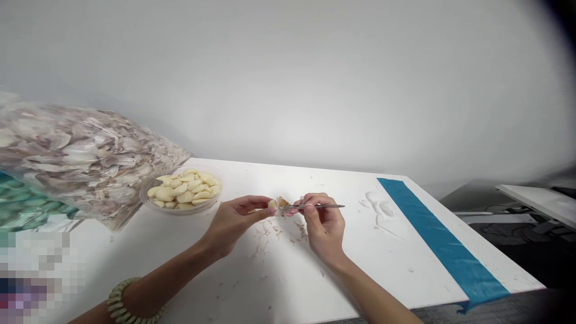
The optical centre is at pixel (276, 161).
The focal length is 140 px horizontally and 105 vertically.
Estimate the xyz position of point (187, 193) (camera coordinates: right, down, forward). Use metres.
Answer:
(-0.157, 0.076, 0.250)

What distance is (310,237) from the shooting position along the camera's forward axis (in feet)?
0.631

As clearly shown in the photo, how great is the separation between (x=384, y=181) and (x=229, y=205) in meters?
0.557

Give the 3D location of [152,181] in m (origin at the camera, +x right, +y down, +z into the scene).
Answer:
(-0.241, 0.050, 0.275)

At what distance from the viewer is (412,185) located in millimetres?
542

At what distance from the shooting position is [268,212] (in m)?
0.219

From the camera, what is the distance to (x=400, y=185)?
52.2cm

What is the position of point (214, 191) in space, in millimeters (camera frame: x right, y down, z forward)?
(-117, 75, 268)

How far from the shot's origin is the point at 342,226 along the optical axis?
0.635ft

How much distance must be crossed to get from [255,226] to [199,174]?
187mm

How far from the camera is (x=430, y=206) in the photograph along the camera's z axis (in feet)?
1.503

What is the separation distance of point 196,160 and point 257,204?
0.289 meters

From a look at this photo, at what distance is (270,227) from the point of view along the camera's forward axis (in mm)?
291

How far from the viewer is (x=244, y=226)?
194 millimetres

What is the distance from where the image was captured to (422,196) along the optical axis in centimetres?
49.4

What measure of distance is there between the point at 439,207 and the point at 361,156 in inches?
18.96
